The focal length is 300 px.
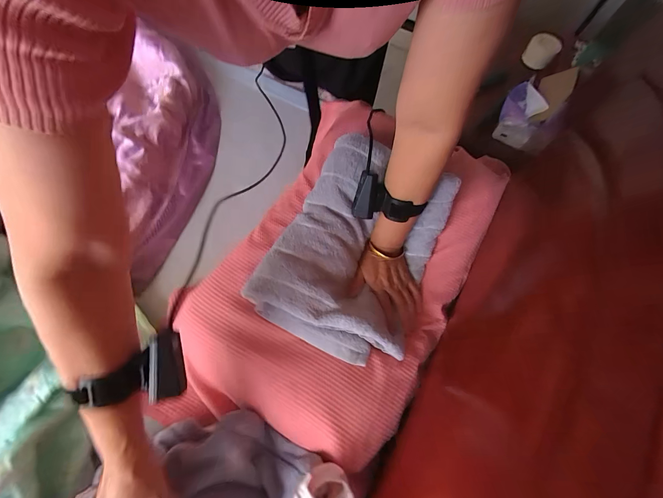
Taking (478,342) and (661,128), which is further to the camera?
(478,342)

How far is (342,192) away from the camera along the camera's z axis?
47.9 centimetres

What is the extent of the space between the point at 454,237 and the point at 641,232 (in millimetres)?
270

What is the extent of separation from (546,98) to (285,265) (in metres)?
0.667

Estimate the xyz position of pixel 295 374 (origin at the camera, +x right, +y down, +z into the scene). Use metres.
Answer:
(-0.051, 0.177, 0.420)

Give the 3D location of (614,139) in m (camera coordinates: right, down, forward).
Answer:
(0.330, -0.127, 0.347)

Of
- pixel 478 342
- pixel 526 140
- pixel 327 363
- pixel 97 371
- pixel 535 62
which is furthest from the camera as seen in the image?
pixel 535 62

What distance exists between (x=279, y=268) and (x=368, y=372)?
195 mm

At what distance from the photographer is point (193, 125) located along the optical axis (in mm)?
660

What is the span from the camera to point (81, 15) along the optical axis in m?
0.153

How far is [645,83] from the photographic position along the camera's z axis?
1.113 ft

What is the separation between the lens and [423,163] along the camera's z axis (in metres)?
0.372

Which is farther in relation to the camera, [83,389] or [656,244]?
[83,389]

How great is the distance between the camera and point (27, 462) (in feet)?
1.231

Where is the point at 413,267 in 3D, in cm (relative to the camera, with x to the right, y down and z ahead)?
(14.0, 3.2, 50.9)

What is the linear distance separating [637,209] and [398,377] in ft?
1.069

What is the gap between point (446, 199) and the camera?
0.467m

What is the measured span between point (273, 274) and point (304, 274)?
0.044m

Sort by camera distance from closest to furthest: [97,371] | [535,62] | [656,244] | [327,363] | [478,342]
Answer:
1. [656,244]
2. [97,371]
3. [327,363]
4. [478,342]
5. [535,62]

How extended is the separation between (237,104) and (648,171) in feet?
2.517

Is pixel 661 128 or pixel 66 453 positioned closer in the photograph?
pixel 661 128

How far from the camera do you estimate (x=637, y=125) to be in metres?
0.321

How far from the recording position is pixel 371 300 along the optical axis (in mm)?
473
